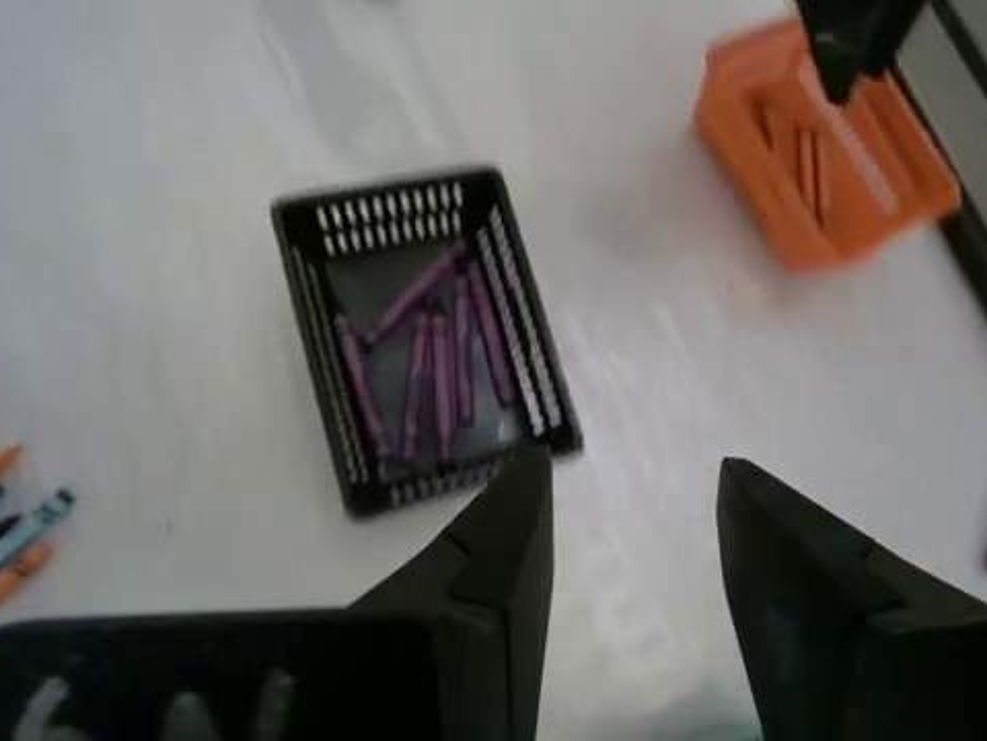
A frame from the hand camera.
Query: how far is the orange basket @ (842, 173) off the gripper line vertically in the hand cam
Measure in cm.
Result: up: 2.2 cm
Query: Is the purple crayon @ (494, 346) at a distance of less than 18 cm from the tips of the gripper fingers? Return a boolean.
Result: false
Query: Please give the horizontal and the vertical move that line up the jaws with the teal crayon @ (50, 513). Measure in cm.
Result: left: 25.2 cm, down: 11.2 cm
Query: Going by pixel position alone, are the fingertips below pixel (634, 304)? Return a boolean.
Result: true
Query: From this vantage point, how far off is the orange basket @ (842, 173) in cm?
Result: 45.5 cm
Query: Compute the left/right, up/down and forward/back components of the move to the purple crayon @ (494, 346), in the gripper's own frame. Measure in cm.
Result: left: 5.5 cm, down: 6.1 cm, forward: 25.3 cm
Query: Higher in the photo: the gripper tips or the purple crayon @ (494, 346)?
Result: the purple crayon @ (494, 346)
